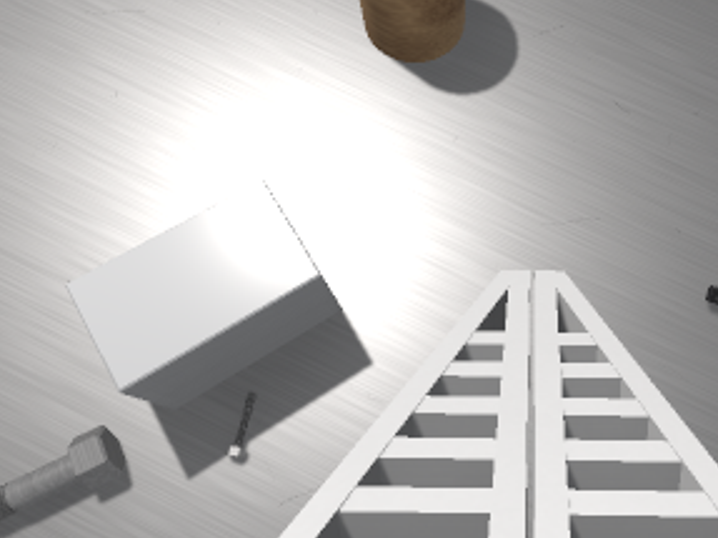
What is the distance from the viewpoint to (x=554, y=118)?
34.9cm

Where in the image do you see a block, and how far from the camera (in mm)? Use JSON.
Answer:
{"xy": [203, 299], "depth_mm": 287}

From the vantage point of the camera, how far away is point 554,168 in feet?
1.122

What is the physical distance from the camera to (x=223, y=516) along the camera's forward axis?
1.046 ft

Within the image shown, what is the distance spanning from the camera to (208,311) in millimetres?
285

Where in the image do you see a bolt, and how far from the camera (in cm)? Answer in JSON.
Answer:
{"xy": [243, 426], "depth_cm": 32.3}

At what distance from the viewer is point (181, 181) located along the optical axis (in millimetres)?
364

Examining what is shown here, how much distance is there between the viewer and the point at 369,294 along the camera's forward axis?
337 mm

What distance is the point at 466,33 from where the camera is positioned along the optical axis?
36.9 cm

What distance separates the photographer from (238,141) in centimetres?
36.6
